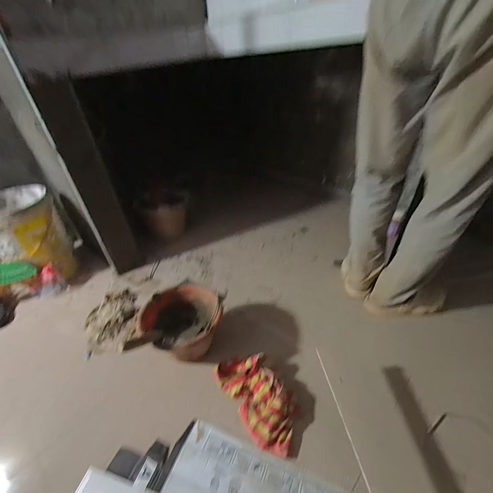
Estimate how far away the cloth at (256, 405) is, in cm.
69.7
